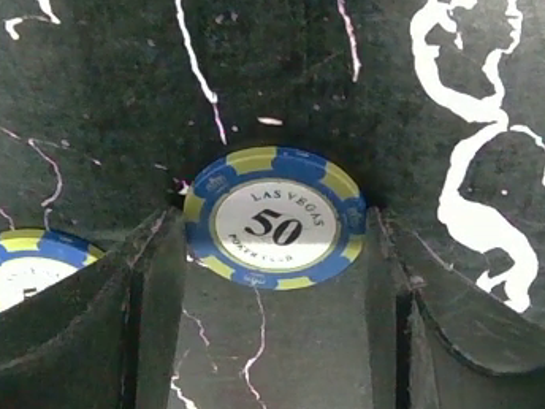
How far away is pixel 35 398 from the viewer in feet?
0.21

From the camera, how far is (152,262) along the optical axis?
0.11 meters

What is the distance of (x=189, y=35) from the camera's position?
4.82 inches

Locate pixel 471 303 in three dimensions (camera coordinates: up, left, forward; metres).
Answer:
(-0.013, -0.026, 0.091)

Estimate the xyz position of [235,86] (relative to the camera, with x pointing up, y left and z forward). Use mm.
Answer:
(22, 7, 129)

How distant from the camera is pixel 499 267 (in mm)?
159

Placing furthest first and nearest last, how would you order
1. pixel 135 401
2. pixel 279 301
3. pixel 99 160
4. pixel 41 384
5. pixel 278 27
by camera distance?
pixel 279 301 → pixel 99 160 → pixel 278 27 → pixel 135 401 → pixel 41 384

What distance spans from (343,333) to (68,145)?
83 millimetres

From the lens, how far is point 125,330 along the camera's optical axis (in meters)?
0.09

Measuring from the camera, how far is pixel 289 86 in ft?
0.42

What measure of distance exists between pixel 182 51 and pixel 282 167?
31mm

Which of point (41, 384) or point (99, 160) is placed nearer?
point (41, 384)

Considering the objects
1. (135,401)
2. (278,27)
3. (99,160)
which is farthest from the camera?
(99,160)

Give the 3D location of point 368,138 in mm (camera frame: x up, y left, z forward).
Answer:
(13, -19, 136)

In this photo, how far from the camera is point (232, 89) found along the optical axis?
130 mm

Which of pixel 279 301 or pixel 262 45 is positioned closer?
pixel 262 45

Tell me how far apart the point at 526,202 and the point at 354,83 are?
4.9cm

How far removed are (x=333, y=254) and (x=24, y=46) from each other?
0.250 ft

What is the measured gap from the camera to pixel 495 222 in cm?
14.9

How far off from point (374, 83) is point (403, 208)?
0.03 meters

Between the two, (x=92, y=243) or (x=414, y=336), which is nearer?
(x=414, y=336)

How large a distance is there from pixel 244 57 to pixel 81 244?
2.43 inches

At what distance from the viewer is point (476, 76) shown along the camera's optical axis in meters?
0.12
